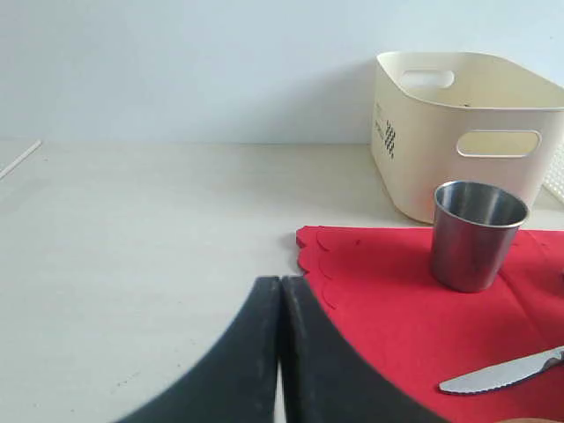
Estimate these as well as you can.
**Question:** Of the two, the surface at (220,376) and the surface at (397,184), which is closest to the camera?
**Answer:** the surface at (220,376)

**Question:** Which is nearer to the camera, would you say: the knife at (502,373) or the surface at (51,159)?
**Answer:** the knife at (502,373)

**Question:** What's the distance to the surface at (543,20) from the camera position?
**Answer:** about 0.613 meters

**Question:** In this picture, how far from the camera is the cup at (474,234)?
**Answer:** about 0.359 meters

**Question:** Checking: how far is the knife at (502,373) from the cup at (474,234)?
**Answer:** about 0.105 meters

